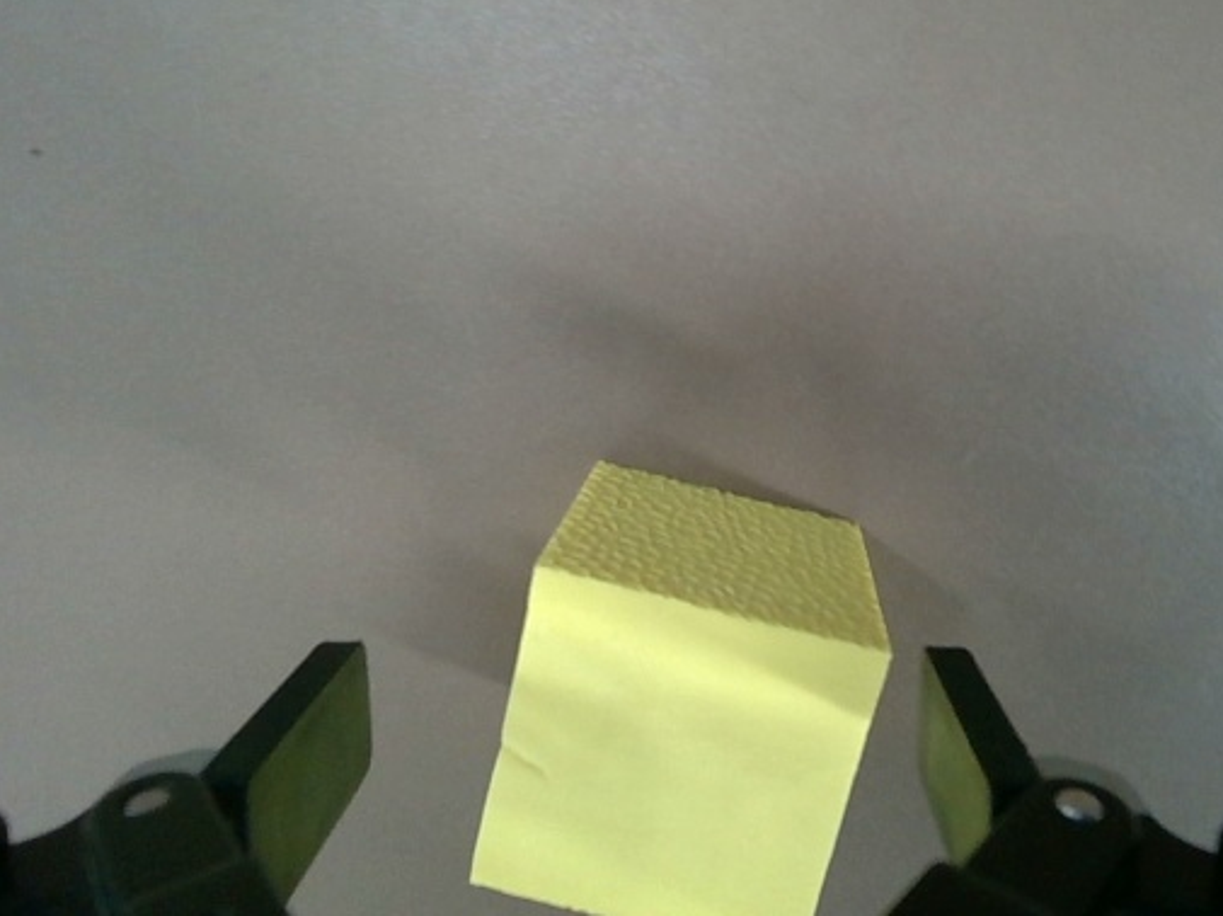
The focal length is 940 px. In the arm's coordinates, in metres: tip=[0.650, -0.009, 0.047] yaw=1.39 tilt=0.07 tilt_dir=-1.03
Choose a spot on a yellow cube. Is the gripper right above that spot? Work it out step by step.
Yellow cube: pixel (684, 720)
Spot straight below the gripper: (643, 699)
Error right in the picture: about 0.007 m
Error up in the picture: about 0.000 m
Picture right, in the arm's axes = (cos(yaw), sin(yaw)) = (cos(1.39), sin(1.39)) = (0.180, 0.984)
Picture up, in the arm's axes = (-sin(yaw), cos(yaw)) = (-0.984, 0.180)
Move = error right * picture right + error up * picture up = 0.007 * (0.180, 0.984) + 0.000 * (-0.984, 0.180) = (0.001, 0.007) m
Target = tip + move = (0.650, -0.009) + (0.001, 0.007) = (0.651, -0.002) m
Length of the move = sqrt(0.001^2 + 0.007^2) = 0.007 m
Lined up (within 0.02 m)? 0.007 < 0.02, so yes
